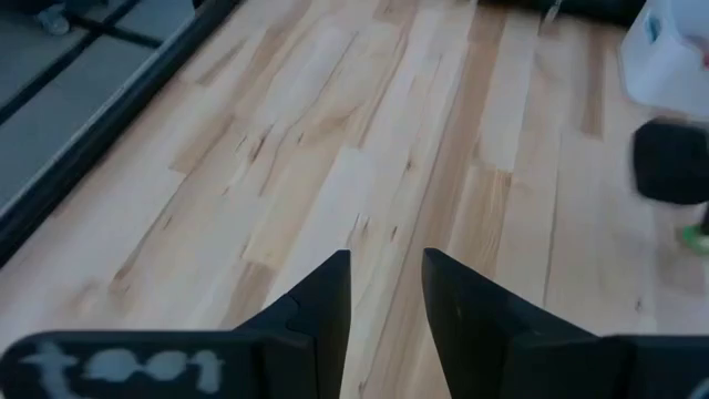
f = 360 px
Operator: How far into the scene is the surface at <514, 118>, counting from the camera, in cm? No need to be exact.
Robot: Approximately 41 cm.
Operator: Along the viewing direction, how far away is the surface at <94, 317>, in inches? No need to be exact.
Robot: The depth is 11 in.
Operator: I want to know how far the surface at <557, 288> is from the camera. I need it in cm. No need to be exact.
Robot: The camera is 31 cm from the surface at <557, 288>.
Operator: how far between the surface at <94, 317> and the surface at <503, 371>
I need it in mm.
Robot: roughly 338 mm
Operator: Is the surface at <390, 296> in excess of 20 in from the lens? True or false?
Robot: false
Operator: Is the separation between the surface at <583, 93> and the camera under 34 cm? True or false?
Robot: false
